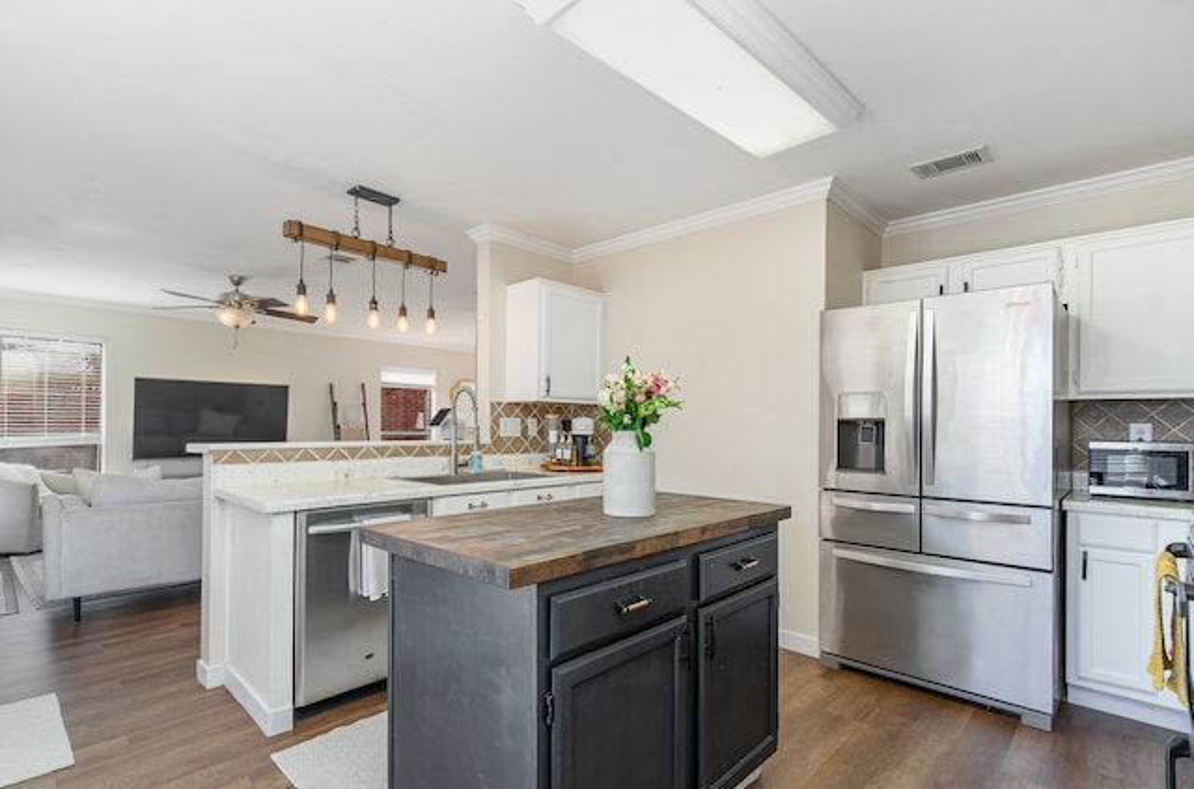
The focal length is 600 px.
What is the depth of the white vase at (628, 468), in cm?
200.0
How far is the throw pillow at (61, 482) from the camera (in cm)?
585.5
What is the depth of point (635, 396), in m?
1.974
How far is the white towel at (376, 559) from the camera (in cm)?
256.1
